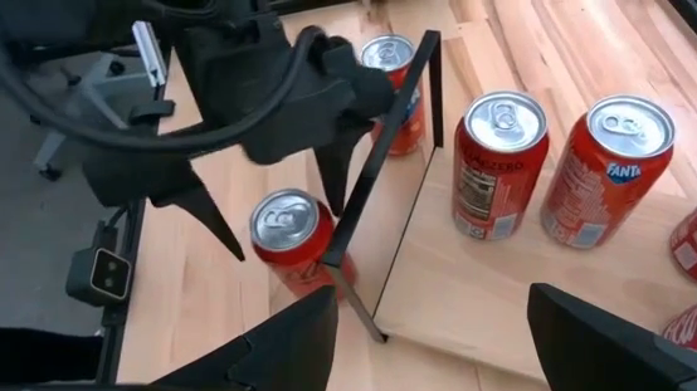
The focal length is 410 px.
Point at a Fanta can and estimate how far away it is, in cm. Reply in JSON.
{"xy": [604, 170], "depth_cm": 27.4}
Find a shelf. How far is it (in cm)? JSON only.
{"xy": [440, 289], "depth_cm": 35.0}
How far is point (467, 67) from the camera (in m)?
0.538
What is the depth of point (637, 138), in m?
0.262
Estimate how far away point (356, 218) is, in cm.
22.5
